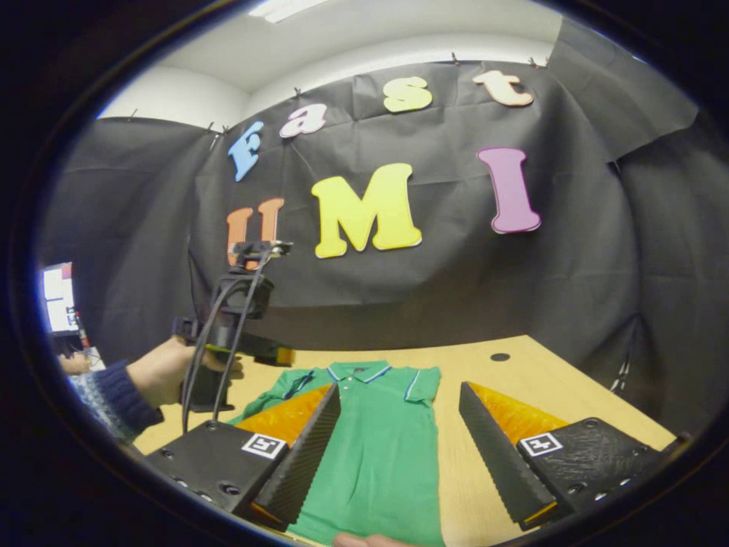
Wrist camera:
Depth estimate for the spot at pixel 491,306, please. [centimeters] Return JSON.
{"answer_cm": 65.1}
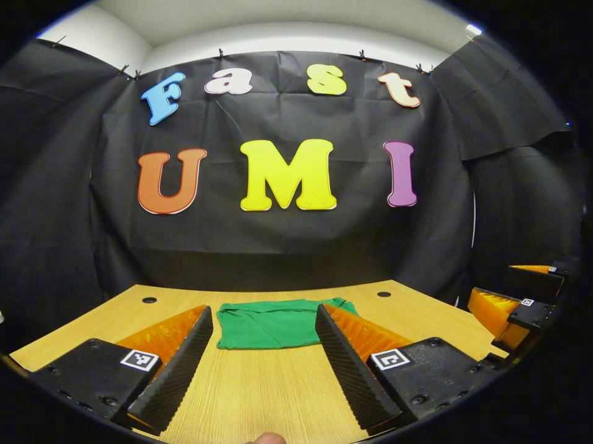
Depth estimate for the spot at pixel 278,169, please. [centimeters] Return JSON.
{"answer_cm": 75.8}
